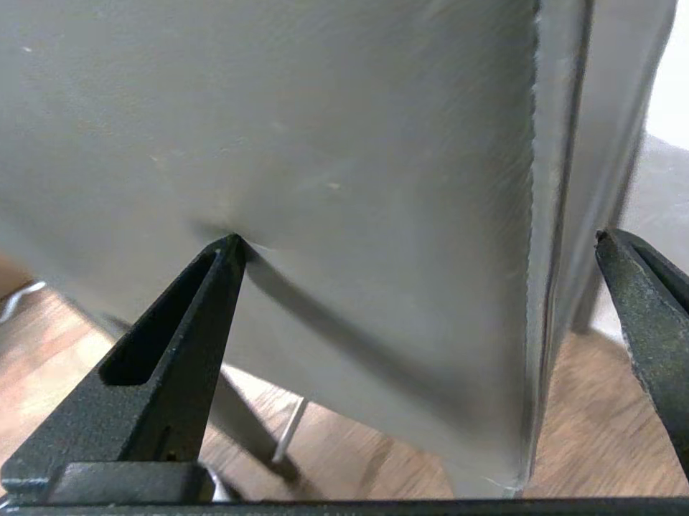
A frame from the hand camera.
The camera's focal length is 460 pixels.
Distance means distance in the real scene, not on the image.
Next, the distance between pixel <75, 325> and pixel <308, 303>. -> 115.5 cm
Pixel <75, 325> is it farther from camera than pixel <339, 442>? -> yes
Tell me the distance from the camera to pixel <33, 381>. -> 105.7 cm
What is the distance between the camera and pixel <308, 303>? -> 14.6 cm
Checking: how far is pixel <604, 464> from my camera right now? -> 64.6 cm
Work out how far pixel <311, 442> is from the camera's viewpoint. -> 79.2 cm
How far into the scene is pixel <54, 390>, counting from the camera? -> 103.2 cm
